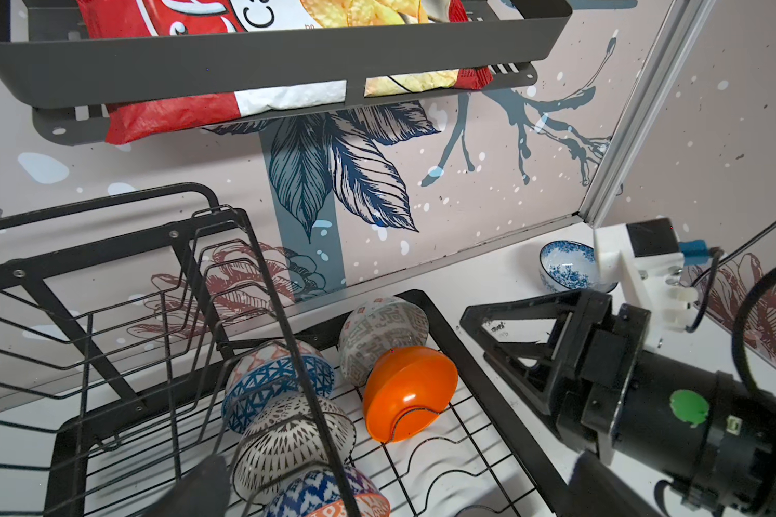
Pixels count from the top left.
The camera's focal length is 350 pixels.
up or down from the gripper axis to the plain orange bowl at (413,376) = down
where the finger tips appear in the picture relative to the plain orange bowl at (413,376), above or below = below
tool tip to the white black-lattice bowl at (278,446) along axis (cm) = 14.6
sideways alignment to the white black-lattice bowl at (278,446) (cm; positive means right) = -10.3
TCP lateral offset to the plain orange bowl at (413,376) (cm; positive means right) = +2.0
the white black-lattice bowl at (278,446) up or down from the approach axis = down
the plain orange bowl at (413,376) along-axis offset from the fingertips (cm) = 22.9
